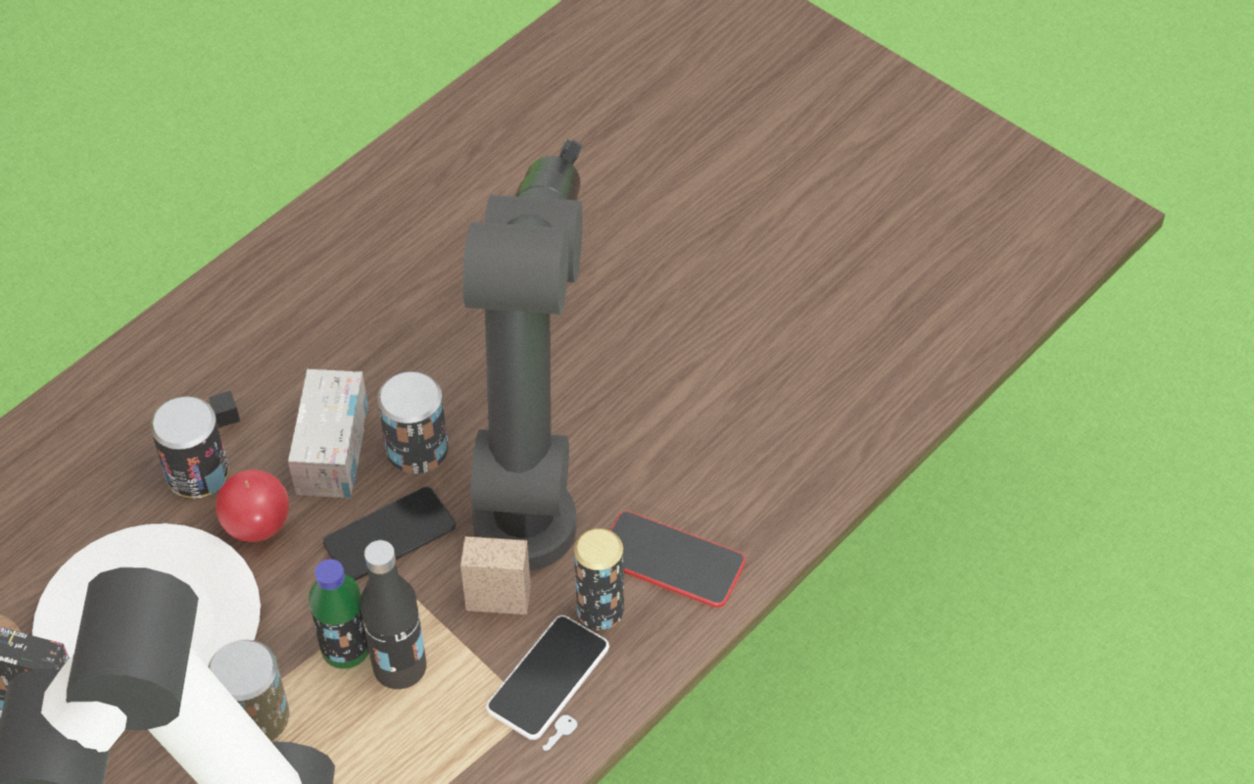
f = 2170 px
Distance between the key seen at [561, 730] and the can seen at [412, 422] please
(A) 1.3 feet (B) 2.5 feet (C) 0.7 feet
A
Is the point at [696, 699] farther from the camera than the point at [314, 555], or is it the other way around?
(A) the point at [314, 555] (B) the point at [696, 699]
B
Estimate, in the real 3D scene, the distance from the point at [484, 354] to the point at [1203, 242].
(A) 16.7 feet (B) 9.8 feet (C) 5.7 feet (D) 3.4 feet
C
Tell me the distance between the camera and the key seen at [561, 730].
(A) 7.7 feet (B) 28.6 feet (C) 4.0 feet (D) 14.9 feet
A
